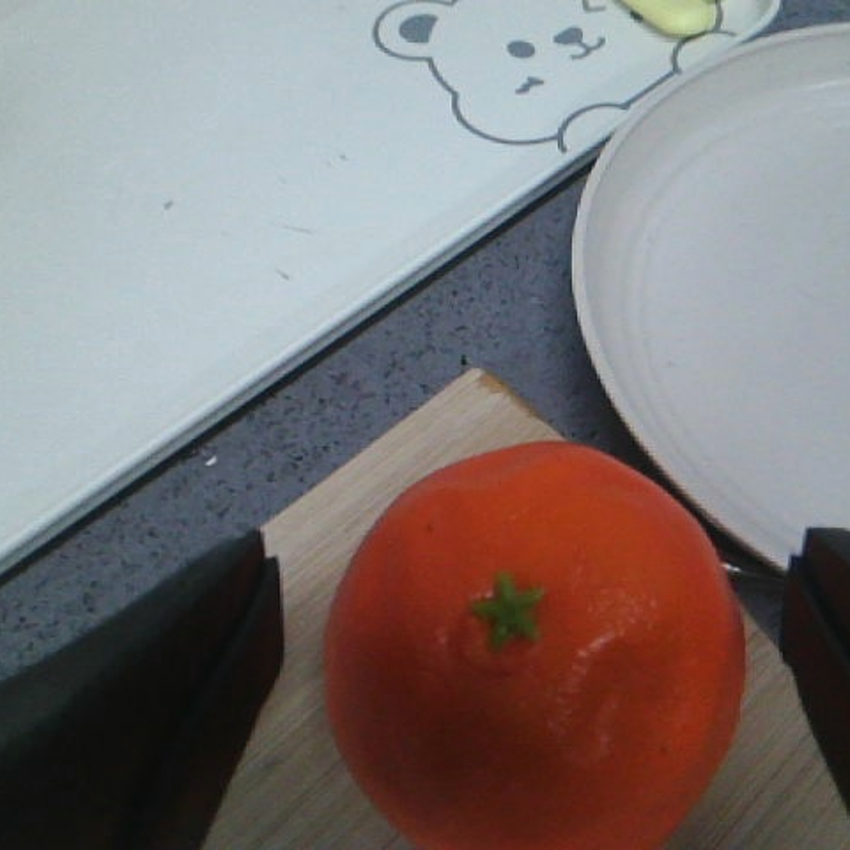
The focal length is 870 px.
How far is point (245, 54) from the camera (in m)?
0.306
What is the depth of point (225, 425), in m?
0.225
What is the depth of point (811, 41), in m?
0.268
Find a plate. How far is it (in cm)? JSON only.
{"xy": [834, 247], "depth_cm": 25.4}
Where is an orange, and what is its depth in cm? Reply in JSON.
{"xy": [535, 650], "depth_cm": 12.4}
